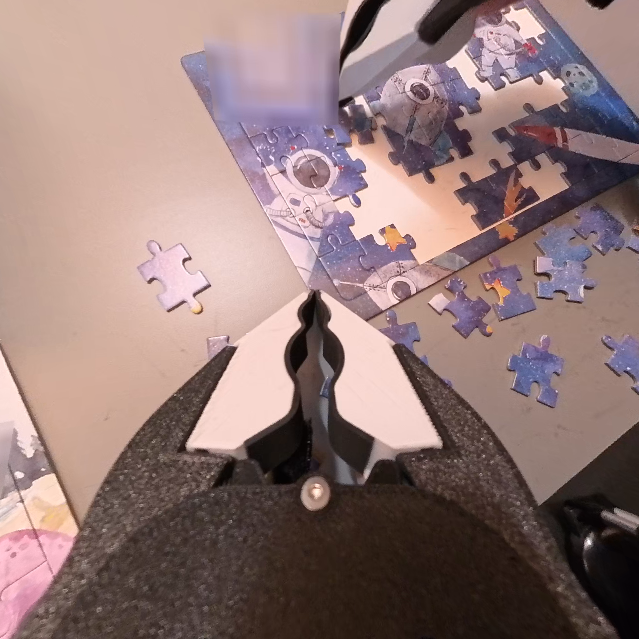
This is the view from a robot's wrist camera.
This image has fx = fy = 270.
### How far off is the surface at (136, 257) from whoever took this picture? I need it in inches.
6.0 inches

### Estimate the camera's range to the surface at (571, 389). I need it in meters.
0.160 meters

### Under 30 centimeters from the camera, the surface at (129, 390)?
yep

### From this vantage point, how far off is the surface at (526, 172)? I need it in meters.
0.192 meters

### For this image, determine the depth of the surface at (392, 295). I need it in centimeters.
16.2 centimeters

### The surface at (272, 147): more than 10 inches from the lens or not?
nope

